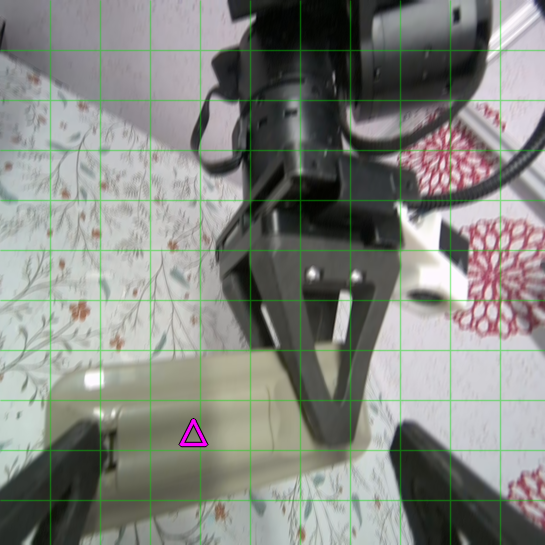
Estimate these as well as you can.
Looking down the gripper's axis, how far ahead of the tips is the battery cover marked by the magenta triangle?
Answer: 10 mm.
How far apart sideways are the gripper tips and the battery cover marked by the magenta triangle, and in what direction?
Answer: Left by 18 mm.
